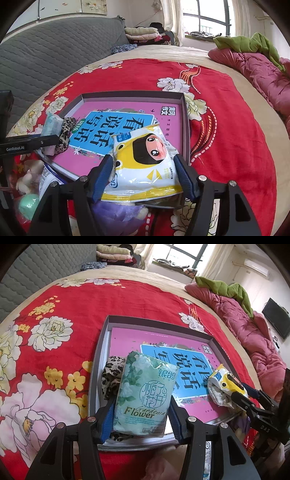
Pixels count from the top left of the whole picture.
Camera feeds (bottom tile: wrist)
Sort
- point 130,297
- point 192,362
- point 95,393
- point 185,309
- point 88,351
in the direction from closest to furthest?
1. point 95,393
2. point 88,351
3. point 192,362
4. point 130,297
5. point 185,309

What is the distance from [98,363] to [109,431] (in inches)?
3.58

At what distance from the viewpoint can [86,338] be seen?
179mm

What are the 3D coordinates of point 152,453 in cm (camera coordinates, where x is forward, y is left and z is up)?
(10.4, -1.1, -10.0)

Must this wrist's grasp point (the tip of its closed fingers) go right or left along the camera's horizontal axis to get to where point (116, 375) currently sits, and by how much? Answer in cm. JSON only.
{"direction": "left", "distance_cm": 2.9}

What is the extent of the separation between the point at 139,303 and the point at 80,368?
27.5cm

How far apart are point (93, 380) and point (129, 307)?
0.839 feet

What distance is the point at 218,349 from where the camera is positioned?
0.887 feet

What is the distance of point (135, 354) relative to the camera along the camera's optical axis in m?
0.10

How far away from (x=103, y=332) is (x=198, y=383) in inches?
7.69

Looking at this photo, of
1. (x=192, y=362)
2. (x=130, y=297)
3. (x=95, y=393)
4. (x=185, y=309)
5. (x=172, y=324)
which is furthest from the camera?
(x=185, y=309)

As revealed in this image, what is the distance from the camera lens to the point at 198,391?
18.2cm

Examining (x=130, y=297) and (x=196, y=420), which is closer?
(x=196, y=420)

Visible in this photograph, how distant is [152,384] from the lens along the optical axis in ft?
0.31

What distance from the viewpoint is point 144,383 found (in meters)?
0.09

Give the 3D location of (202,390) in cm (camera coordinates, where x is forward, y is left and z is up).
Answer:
(18.6, -11.0, -4.0)

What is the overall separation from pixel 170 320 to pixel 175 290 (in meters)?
0.59

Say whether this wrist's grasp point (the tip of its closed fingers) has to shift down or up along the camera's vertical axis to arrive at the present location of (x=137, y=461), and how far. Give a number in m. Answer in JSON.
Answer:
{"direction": "down", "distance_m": 0.070}

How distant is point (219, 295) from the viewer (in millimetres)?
655

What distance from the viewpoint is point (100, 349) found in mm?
156

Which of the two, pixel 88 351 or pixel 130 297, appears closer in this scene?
pixel 88 351

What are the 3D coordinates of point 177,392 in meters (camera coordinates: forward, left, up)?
(0.170, -0.054, -0.037)

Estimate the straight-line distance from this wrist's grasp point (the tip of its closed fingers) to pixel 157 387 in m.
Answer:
0.04

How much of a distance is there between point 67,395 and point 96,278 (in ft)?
1.73

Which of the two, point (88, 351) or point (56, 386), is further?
point (88, 351)

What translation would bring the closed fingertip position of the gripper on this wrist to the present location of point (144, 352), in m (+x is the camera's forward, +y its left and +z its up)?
(0.074, -0.003, 0.064)

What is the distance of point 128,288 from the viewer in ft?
1.17
